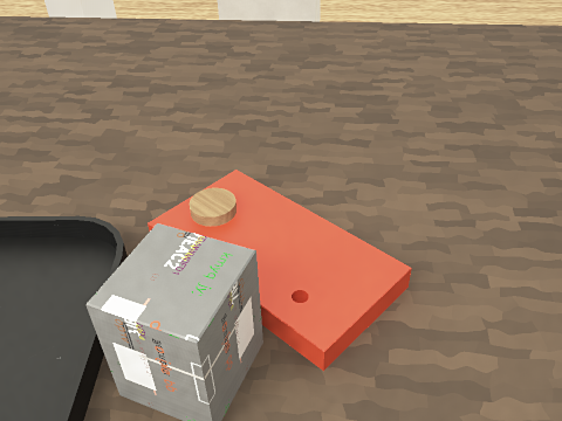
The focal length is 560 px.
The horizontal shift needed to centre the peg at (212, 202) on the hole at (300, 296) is 10 cm.
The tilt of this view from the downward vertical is 50°.
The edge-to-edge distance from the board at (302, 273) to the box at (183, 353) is 1 cm.
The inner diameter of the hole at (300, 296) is 1 cm.
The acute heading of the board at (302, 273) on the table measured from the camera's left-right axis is 43°.
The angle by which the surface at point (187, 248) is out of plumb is 90°.
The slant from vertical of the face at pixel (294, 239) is 90°.
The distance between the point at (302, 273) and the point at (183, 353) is 12 cm.
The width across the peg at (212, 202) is 3 cm.
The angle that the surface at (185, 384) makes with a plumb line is 0°.
